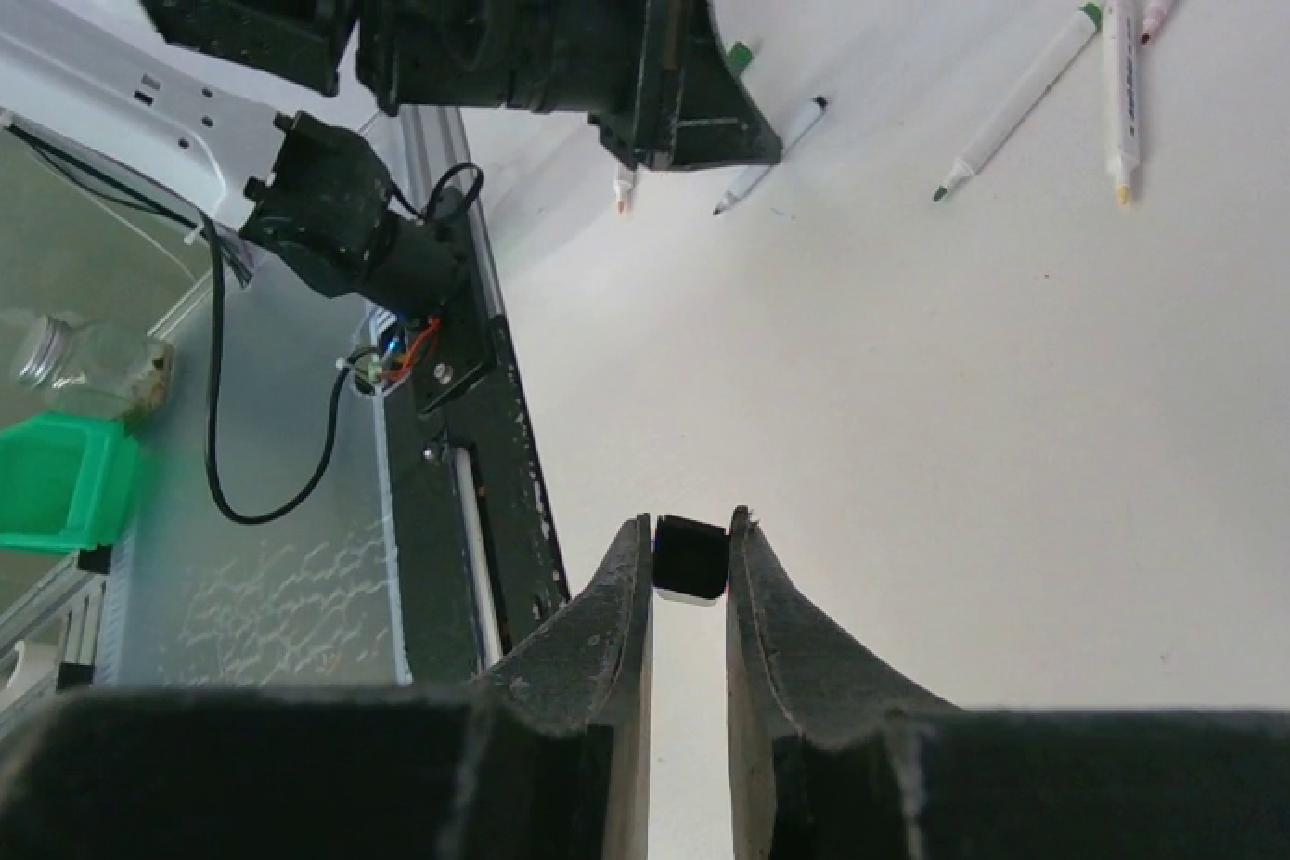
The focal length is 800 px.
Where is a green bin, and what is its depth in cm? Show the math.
Location: (49, 465)
Edges: (48, 552), (58, 415)
Span in the image = √((58 − 48)² + (552 − 415)²) = 137 px
Actual span ≈ 13.2 cm
Distance from the camera = focal length × actual span / span in the image = 800 × 13.2 / 137 = 77.1 cm
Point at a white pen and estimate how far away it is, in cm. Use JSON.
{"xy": [813, 112], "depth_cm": 45.0}
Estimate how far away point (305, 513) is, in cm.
58.7
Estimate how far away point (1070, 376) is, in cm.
31.9
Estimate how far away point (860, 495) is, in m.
0.351
